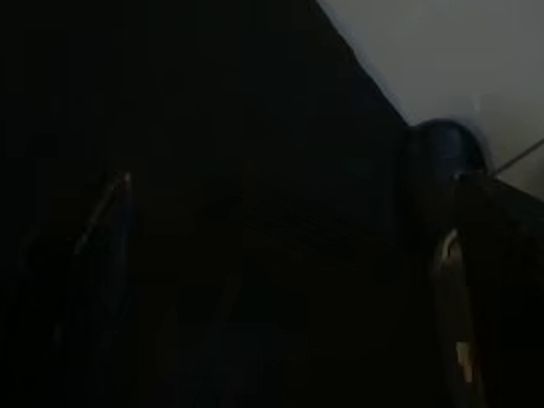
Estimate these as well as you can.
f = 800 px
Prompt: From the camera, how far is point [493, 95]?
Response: Approximately 62.2 cm.

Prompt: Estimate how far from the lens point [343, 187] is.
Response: Maybe 64.6 cm.

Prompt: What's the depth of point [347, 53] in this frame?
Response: Roughly 61.7 cm.

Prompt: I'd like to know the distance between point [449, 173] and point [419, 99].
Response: That's roughly 6.2 cm.

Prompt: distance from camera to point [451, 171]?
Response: Maybe 62.0 cm.

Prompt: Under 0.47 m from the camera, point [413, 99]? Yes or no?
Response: No

